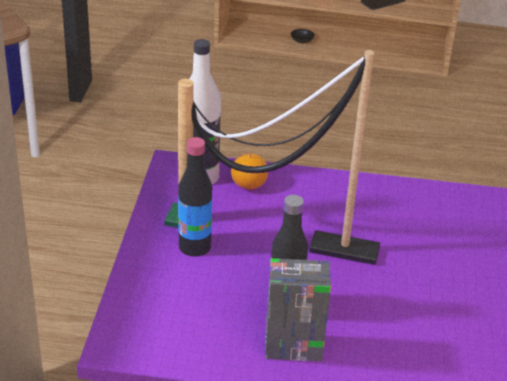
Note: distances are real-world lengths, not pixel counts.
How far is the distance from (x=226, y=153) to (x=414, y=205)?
58.26 inches

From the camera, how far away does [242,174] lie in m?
1.991

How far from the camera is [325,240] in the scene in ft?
6.220

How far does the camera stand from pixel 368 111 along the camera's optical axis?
367.1cm

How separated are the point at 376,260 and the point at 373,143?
1675 millimetres

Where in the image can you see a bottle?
(195, 203)

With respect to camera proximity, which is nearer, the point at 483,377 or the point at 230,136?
the point at 483,377

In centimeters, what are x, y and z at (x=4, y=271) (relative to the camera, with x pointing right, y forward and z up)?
(-53.3, 220.0, -17.4)

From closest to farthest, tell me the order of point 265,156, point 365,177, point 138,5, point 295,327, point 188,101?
point 295,327 < point 188,101 < point 365,177 < point 265,156 < point 138,5

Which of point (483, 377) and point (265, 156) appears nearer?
point (483, 377)

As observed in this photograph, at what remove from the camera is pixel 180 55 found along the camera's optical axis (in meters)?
3.931

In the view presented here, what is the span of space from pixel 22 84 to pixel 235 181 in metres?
1.801

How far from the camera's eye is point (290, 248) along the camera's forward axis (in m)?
1.661

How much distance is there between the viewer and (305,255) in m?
1.680

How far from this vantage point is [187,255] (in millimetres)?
1868

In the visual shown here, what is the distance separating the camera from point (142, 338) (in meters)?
1.698

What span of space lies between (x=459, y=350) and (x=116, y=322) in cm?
57.5

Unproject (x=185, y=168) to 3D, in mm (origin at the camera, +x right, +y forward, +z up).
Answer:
(-123, 1860, 39)
